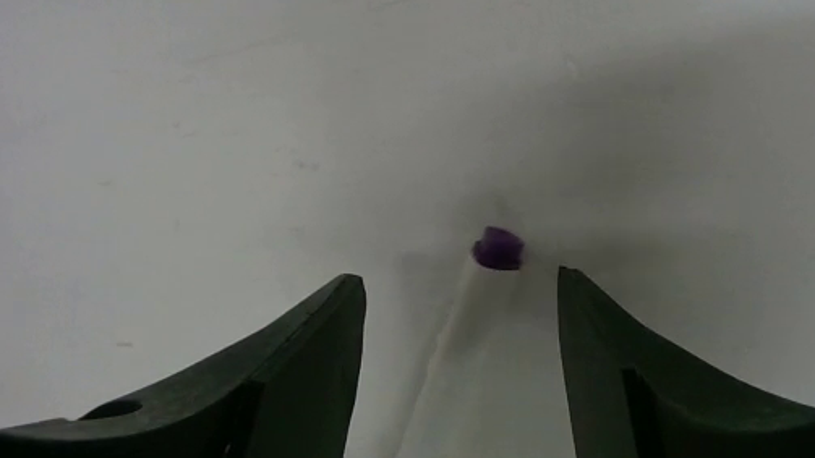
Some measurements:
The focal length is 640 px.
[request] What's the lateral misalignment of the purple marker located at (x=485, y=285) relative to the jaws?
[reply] It's 0.6 cm to the right.
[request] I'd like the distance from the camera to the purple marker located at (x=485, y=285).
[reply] Estimated at 16.4 cm.
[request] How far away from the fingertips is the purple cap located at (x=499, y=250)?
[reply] Close to 1.5 cm.
